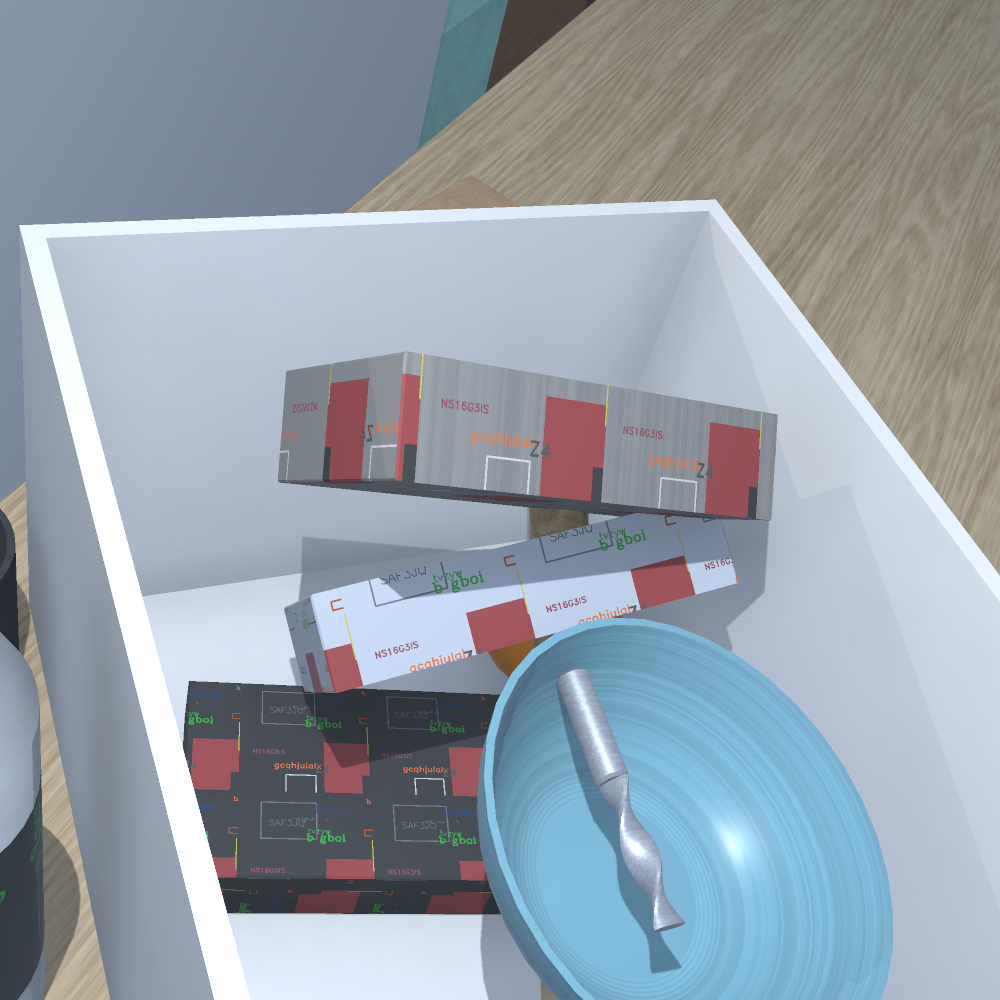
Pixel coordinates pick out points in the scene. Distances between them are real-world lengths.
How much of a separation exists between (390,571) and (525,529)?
8.0 cm

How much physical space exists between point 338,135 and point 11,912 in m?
1.327

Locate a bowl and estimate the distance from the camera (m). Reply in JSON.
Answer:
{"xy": [712, 816], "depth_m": 0.531}

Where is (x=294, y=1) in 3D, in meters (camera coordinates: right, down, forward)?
(-0.207, -0.502, 1.378)

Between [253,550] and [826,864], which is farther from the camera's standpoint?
[253,550]

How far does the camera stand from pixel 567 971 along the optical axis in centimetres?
40.8

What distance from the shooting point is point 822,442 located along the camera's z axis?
1.825 feet

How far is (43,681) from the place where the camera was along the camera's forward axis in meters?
0.623

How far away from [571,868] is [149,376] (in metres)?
0.259

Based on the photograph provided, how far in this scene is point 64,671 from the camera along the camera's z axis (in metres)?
0.541

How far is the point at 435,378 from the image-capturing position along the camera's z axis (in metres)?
0.444

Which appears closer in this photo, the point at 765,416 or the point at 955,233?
the point at 765,416

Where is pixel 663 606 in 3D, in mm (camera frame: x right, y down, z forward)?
(82, 54, 688)

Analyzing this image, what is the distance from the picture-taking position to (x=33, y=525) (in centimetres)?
58.4

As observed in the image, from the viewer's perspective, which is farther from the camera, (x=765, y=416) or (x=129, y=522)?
(x=129, y=522)

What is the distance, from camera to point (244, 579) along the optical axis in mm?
684

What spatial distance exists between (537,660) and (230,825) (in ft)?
0.542

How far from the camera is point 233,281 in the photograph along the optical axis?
0.541 m
